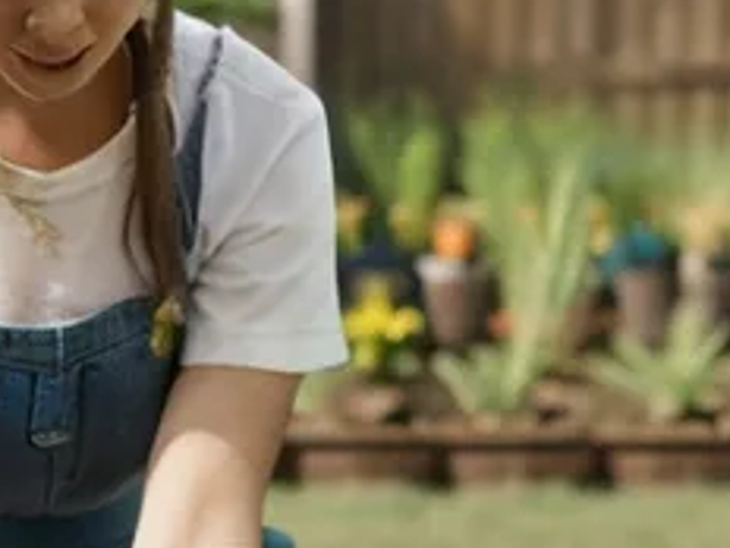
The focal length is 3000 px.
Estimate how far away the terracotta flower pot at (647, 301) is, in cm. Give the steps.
Edge pixels: (645, 264), (645, 348)
Physical size ~ 27.5 cm
Size in pixels = 348 - 264 = 84 px
Depth = focal length * physical size / size in pixels = 3000 * 27.5 / 84 = 982.1 cm
